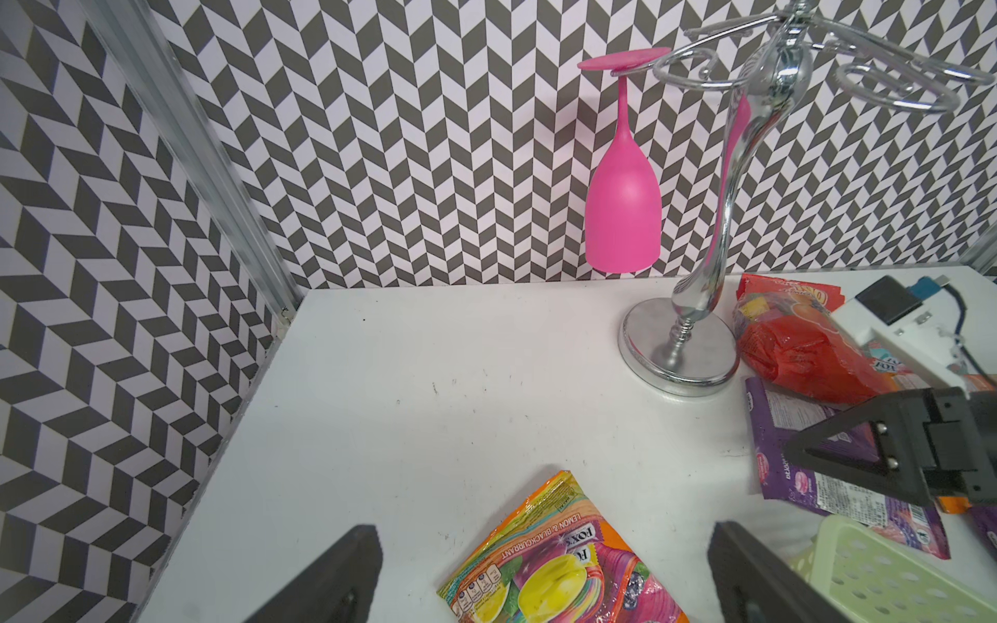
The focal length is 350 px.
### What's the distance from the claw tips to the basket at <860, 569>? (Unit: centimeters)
30.6 centimeters.

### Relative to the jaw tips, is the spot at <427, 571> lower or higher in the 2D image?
Lower.

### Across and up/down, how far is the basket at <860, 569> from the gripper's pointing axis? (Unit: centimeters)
24.0 centimeters to the right and 16.8 centimeters down.

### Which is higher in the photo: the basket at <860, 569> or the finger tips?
The finger tips.

